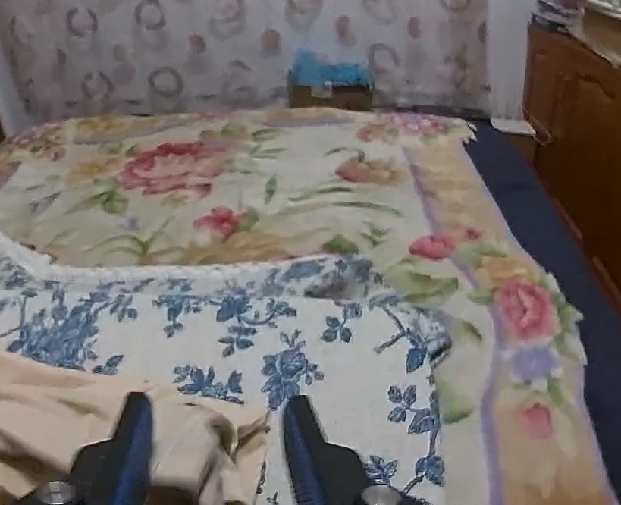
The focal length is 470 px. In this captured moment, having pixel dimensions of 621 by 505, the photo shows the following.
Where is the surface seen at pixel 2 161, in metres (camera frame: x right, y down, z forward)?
(-0.837, -0.273, 1.076)

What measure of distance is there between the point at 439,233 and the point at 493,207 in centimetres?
17.5

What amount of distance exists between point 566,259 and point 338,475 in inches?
32.23

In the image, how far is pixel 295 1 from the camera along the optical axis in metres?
1.70

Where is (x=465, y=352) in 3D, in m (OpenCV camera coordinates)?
(0.204, 0.123, 0.572)

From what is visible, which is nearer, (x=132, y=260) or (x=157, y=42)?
(x=132, y=260)

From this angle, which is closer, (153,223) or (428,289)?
(428,289)

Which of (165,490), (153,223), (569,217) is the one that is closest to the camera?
(165,490)

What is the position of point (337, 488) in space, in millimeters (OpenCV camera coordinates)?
(7, 43, 79)

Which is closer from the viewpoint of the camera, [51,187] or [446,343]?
[446,343]

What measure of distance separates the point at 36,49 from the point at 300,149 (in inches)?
60.11

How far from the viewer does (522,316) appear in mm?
631

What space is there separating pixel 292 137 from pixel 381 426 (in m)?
1.03

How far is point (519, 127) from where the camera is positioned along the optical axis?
1.85 metres

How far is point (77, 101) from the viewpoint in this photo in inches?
74.88

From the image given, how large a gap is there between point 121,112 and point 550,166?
186.7cm

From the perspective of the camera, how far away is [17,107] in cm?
189.4

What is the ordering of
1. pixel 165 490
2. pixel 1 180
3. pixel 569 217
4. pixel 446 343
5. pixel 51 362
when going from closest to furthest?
pixel 165 490, pixel 51 362, pixel 446 343, pixel 1 180, pixel 569 217

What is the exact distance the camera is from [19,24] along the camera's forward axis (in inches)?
65.02

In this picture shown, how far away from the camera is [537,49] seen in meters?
1.68

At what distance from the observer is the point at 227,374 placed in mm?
222

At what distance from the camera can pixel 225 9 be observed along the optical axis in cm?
170.5

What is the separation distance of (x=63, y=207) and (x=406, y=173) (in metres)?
0.75
